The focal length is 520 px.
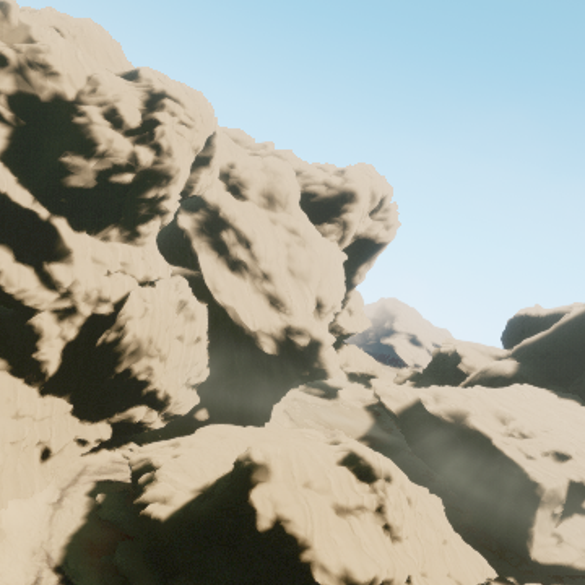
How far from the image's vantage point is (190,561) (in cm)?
3233

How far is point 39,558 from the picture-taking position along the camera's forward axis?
112 feet

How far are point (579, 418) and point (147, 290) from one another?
60259 millimetres

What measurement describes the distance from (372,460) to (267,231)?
160 feet

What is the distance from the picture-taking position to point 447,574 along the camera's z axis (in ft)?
125

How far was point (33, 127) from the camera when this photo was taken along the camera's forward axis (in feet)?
175

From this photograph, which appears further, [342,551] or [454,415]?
[454,415]

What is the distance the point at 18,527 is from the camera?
35785 mm

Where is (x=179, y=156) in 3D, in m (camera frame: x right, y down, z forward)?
(-11.29, -13.43, 54.91)

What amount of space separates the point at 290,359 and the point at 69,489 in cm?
3360

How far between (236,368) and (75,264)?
25657 mm

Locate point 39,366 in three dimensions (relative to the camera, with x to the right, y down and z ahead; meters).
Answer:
(-21.85, 6.66, 46.20)

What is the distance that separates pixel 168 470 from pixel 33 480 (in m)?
11.8

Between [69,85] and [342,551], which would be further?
[69,85]

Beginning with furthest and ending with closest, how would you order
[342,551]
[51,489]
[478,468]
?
[478,468] → [51,489] → [342,551]

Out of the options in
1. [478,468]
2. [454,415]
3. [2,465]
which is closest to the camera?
[2,465]

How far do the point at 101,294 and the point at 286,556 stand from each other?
1180 inches

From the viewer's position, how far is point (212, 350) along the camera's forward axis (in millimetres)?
67707

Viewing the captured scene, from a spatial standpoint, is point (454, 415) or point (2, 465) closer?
point (2, 465)

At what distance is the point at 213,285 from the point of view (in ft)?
229

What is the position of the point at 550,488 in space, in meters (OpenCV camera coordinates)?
(28.11, 21.47, 53.45)

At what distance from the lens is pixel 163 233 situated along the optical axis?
262 ft

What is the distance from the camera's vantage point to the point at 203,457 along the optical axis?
132 feet
